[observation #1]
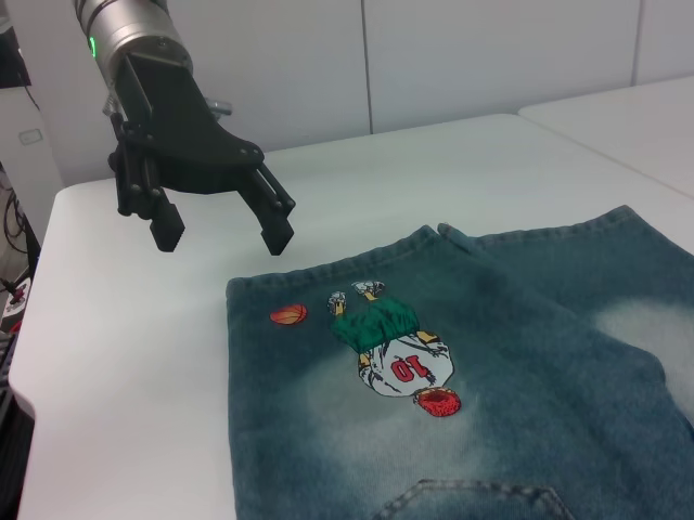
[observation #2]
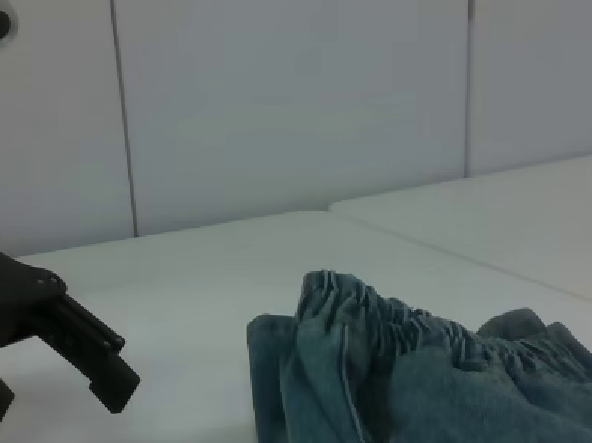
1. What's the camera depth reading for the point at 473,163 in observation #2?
103.2 centimetres.
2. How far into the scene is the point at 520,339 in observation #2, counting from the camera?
54.3 centimetres.
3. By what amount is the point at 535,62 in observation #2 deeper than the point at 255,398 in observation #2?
54.8 centimetres.
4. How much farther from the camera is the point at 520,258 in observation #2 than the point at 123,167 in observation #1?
34.3 centimetres.
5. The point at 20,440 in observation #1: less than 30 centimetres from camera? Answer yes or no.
No.
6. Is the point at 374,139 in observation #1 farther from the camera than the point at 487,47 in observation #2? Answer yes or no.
No.
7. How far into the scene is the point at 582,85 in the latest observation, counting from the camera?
107.7 centimetres.
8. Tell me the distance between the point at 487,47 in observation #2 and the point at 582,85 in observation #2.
14.5 centimetres.
